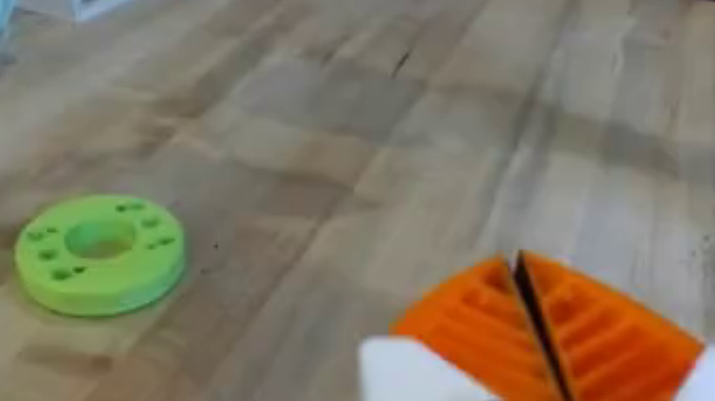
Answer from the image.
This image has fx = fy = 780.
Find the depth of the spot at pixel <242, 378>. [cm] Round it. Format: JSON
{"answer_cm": 37}
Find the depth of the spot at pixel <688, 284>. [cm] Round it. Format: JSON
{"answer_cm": 47}
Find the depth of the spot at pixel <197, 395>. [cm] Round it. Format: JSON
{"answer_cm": 36}
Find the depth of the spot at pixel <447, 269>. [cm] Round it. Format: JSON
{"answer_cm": 46}
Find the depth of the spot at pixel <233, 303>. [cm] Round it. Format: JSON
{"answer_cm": 42}
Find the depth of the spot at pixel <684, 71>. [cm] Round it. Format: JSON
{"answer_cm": 73}
